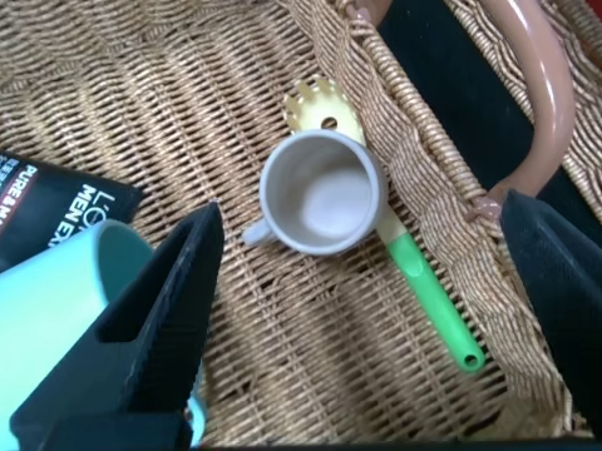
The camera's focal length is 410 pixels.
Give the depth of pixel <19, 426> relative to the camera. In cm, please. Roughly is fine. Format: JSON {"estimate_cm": 7}
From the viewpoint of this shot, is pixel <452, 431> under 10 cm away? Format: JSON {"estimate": false}
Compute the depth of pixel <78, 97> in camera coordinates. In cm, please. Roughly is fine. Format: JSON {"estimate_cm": 25}
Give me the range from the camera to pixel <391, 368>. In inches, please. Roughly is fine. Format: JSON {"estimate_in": 8}
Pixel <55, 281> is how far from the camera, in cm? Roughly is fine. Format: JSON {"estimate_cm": 14}
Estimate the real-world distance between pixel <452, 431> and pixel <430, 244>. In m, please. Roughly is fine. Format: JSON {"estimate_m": 0.09}
